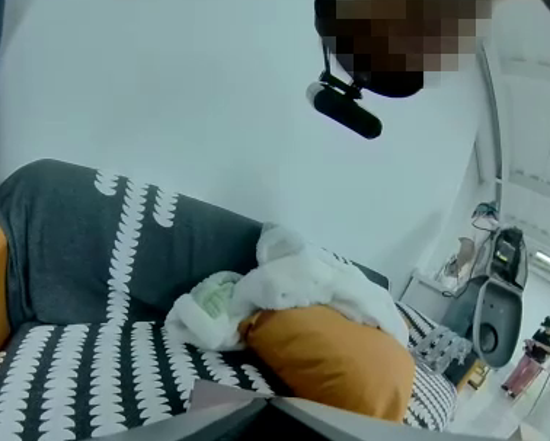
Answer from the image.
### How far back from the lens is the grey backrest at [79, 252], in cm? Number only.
32.7

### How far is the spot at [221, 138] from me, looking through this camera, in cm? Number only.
53.9

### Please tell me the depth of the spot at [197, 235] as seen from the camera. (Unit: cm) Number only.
47.5

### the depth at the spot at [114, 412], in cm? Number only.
16.5

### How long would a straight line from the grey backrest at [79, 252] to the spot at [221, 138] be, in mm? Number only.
395

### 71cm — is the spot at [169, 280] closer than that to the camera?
yes

